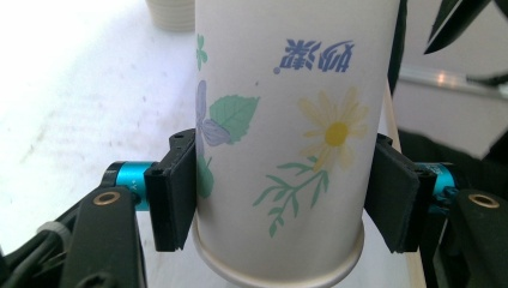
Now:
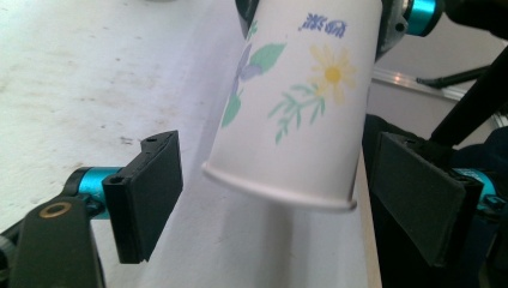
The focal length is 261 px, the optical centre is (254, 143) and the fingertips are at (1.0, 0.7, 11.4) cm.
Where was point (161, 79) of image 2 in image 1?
[185, 117]
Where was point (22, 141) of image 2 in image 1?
[55, 190]
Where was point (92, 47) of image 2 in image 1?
[121, 87]
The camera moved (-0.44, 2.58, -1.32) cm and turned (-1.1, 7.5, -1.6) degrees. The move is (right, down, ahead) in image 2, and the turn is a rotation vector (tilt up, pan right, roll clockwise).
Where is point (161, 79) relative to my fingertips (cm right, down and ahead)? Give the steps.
Match in image 1: (185, 117)
Lens distortion: small
With the camera's turn undone = (185, 117) rotated by (1.1, -7.5, 1.6) degrees = (148, 108)
Disparity in y = 108 - 79 = 29 px
Pixels from centre = 108 - 143 = -35 px
Depth = (focal length * move down - pixels from centre * move ahead) / disparity = (261 * 2.58 - (-35) * (-1.32)) / 29 = (673.38 - 46.2) / 29 = 627.18 / 29 = 21.6 cm
Right of the camera = (x - centre x) * depth / focal length = (161 - 254) * 21.6 / 261 = -7.7 cm
Down from the camera = (y - centre y) * depth / focal length = (79 - 143) * 21.6 / 261 = -5.3 cm
From the fingertips = (right, down, depth) - fingertips = (-7.7, -5.3, 21.6) - (1.0, 0.7, 11.4) = (-8.7, -6.0, 10.2) cm
Between the fingers? no
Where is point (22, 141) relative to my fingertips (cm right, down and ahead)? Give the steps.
Match in image 1: (55, 190)
Lens distortion: small
With the camera's turn undone = (55, 190) rotated by (1.1, -7.5, 1.6) degrees = (-6, 183)
Disparity in y = 183 - 141 = 42 px
Pixels from centre = 183 - 143 = 40 px
Depth = (focal length * move down - pixels from centre * move ahead) / disparity = (261 * 2.58 - 40 * (-1.32)) / 42 = (673.38 - (-52.8)) / 42 = 726.18 / 42 = 17.3 cm
Right of the camera: about -15.6 cm
Down from the camera: about -0.2 cm
From the fingertips = (right, down, depth) - fingertips = (-15.6, -0.2, 17.3) - (1.0, 0.7, 11.4) = (-16.6, -0.9, 5.9) cm
Between the fingers? no
